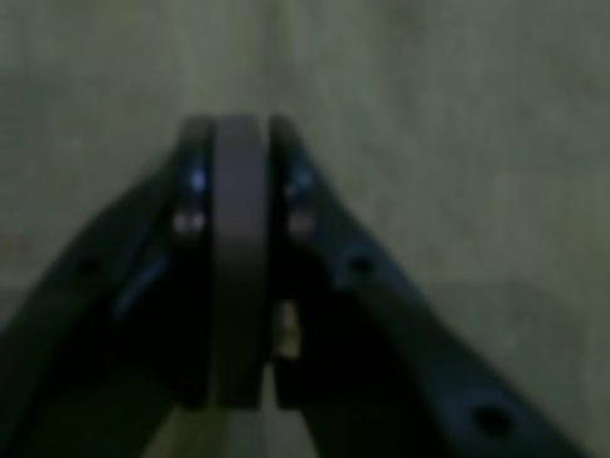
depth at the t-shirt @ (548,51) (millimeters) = 134
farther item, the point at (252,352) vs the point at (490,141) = point at (490,141)
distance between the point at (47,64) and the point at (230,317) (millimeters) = 60
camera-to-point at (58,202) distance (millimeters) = 124
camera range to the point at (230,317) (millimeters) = 101
